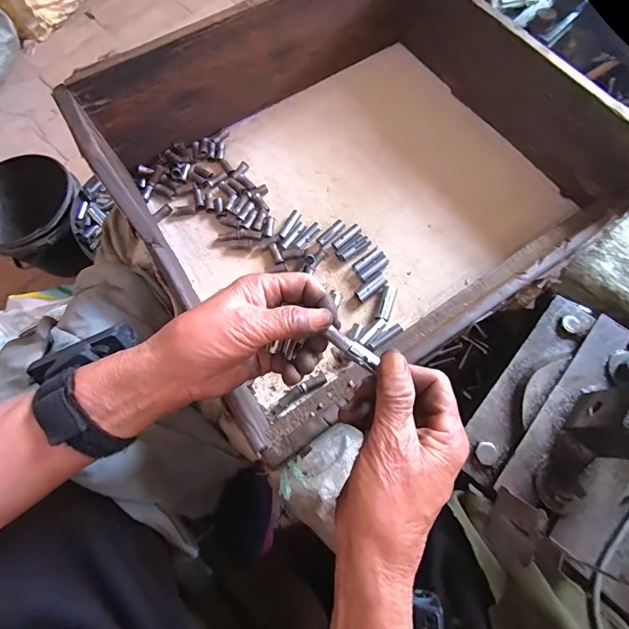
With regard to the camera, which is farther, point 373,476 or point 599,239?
point 599,239

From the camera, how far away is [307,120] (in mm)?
498

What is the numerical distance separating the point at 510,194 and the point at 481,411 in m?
0.25

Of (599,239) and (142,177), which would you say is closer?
(599,239)

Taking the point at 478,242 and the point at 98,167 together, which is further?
the point at 478,242

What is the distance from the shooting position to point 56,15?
113.5cm

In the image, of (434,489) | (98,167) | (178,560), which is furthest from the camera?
(178,560)

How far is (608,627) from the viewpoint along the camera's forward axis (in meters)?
0.33

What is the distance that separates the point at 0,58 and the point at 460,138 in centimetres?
136.0

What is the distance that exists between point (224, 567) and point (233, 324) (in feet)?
1.92

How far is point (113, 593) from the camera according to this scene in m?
0.38

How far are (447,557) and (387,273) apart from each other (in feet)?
0.86

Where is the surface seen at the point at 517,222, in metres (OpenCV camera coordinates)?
(0.229, -0.105, 0.422)

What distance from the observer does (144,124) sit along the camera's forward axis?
1.398 ft

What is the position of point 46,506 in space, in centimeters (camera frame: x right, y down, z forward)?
(-23.3, 16.4, 36.5)

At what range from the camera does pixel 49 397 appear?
0.830ft

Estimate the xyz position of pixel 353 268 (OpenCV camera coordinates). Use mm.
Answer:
(44, -52, 420)

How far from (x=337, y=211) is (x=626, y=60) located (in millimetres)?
548

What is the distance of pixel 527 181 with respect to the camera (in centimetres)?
44.7

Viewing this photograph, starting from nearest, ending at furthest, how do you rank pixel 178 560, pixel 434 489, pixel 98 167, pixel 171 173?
pixel 434 489, pixel 98 167, pixel 171 173, pixel 178 560

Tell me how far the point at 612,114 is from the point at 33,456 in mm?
542

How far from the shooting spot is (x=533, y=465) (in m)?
0.34

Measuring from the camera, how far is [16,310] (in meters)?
0.74
